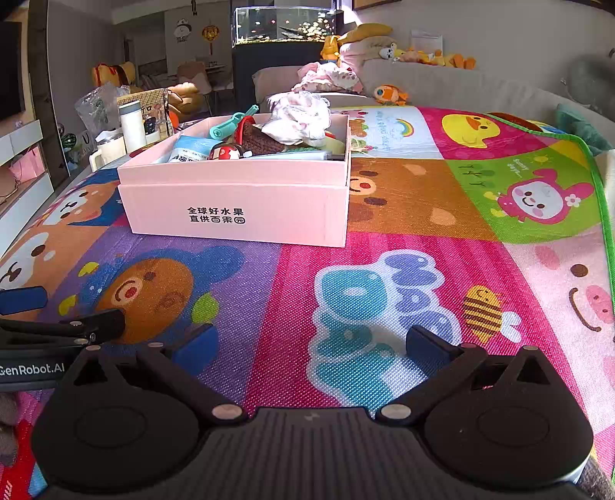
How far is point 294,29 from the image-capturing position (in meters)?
1.913

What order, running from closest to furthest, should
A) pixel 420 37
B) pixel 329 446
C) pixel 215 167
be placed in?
pixel 329 446
pixel 215 167
pixel 420 37

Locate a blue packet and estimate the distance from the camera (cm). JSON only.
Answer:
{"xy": [190, 148], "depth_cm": 24.6}

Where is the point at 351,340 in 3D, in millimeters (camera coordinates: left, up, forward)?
(-22, -45, 154)

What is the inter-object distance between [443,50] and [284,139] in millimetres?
1612

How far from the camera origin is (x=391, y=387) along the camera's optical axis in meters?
0.130

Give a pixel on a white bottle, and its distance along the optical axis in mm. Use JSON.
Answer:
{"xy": [132, 125], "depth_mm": 608}

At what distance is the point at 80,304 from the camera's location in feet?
0.550

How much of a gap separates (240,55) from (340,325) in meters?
2.444

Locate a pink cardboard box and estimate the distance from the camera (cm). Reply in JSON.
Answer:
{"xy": [238, 207], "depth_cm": 20.6}

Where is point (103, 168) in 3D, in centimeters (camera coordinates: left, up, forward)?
(39.5, 17.4, 41.9)

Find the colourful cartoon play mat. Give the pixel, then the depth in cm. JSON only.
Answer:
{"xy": [384, 246], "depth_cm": 22.2}

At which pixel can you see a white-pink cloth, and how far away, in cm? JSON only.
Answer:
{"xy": [300, 115], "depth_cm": 25.5}

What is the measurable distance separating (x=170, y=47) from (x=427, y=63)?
5298 mm

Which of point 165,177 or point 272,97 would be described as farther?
point 272,97

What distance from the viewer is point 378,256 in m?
0.213

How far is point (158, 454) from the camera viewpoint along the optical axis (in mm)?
39

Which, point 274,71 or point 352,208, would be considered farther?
point 274,71

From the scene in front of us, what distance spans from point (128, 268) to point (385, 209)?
240 millimetres

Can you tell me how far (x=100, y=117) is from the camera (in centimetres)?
73.4

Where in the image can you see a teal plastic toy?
(232,121)

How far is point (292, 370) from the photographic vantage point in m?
0.139

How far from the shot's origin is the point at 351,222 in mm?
251
